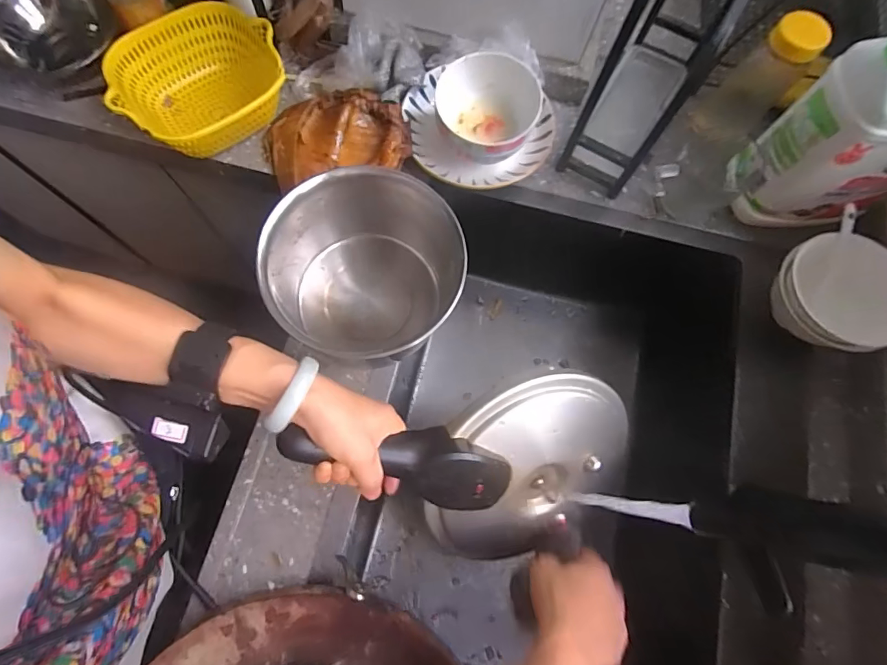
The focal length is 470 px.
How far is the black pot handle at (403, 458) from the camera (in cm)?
38.7
